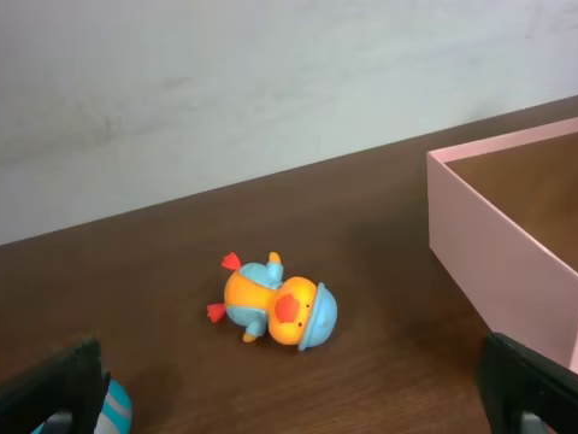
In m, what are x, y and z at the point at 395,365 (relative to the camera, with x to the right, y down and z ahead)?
(0.077, 0.108, 0.281)

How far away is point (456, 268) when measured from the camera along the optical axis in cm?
33.2

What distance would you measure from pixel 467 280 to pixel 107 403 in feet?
0.917

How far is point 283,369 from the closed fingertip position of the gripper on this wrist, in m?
0.220

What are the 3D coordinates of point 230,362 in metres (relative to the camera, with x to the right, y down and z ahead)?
(-0.047, 0.117, 0.316)

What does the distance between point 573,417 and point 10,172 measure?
67.4cm

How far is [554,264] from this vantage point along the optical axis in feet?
0.662

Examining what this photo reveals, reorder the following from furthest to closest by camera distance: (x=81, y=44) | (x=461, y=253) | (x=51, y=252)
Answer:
(x=51, y=252) → (x=81, y=44) → (x=461, y=253)

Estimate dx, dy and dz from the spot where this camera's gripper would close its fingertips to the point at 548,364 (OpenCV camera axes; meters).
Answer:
(0.049, -0.006, -0.022)

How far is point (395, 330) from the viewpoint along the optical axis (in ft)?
1.014

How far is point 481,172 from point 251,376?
0.860ft

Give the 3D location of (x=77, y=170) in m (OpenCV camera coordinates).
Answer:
(-0.309, -0.068, 0.574)

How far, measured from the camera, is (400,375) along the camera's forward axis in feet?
0.897

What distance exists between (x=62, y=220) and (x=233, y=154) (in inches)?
11.11

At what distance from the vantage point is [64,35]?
495mm

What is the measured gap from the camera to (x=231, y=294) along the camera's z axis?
12.70 inches

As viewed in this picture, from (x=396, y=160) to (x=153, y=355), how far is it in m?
0.420

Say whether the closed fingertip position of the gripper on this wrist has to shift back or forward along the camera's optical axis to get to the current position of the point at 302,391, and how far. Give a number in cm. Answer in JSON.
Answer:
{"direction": "forward", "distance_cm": 18.4}

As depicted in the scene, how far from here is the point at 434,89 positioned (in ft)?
2.004

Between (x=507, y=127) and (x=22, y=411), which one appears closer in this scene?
(x=22, y=411)

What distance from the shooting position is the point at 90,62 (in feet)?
1.687

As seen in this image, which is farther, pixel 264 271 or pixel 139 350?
pixel 139 350

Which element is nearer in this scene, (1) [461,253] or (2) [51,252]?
(1) [461,253]

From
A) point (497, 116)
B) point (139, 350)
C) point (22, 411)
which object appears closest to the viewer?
point (22, 411)

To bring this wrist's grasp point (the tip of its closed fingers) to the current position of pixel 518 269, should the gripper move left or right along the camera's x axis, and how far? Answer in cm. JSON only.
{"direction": "right", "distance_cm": 14.1}

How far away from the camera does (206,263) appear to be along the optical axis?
0.446 metres

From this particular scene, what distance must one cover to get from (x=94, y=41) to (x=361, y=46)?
36.1 cm
